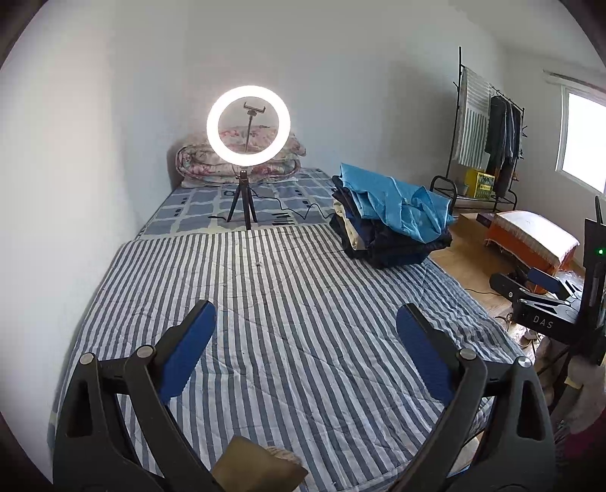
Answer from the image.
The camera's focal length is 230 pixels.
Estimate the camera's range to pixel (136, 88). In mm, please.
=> 578 mm.
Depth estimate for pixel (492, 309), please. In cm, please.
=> 88.8 cm.
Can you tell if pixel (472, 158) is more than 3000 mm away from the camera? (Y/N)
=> N.
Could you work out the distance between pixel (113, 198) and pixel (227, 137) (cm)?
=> 73.4 cm.
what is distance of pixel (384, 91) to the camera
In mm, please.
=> 1558 mm.
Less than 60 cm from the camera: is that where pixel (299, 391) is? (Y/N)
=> Y.
